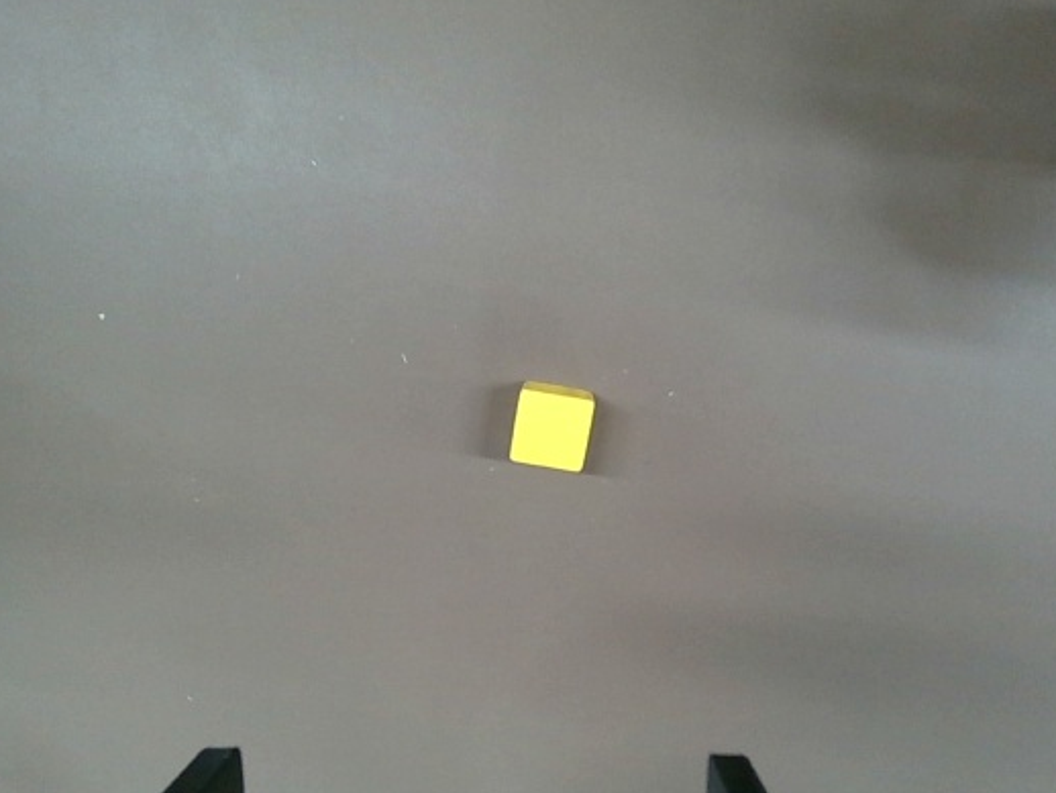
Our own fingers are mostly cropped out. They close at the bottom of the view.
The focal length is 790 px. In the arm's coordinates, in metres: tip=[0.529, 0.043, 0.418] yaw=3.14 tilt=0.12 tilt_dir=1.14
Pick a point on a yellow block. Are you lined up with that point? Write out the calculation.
Yellow block: at (555, 412)
Spot straight below the gripper: (540, 451)
Error right in the picture ≈ 0.010 m
Error up in the picture ≈ 0.025 m
Picture right, in the arm's axes = (cos(yaw), sin(yaw)) = (cos(3.14), sin(3.14)) = (-1.000, 0.002)
Picture up, in the arm's axes = (-sin(yaw), cos(yaw)) = (-0.002, -1.000)
Move = error right × picture right + error up × picture up = 0.010 × (-1.000, 0.002) + 0.025 × (-0.002, -1.000) = (-0.010, -0.025) m
New position = tip + move = (0.529, 0.043) + (-0.010, -0.025) = (0.519, 0.018) m
Distance to move = √((-0.010)² + (-0.025)²) = 0.027 m
Lined up (within 0.02 m)? 0.027 ≥ 0.02, so no
